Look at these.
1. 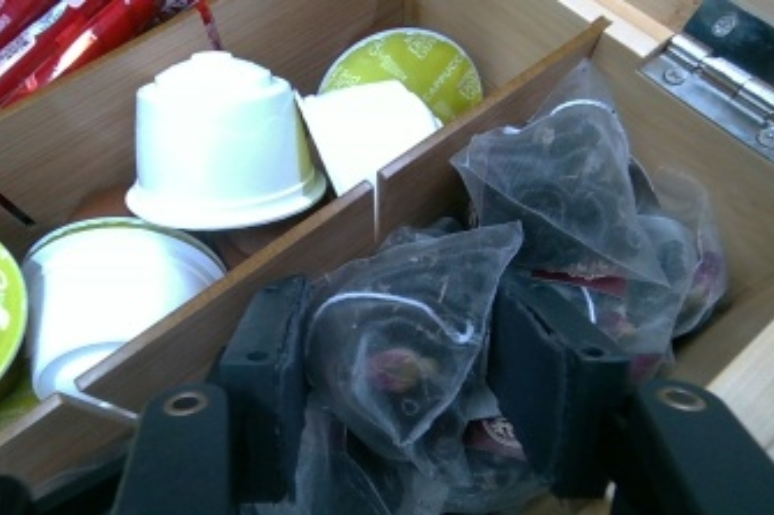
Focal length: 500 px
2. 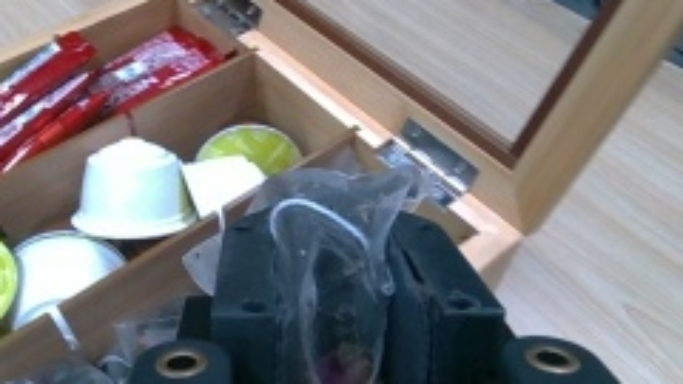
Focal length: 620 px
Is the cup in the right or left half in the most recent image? left
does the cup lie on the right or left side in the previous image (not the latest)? left
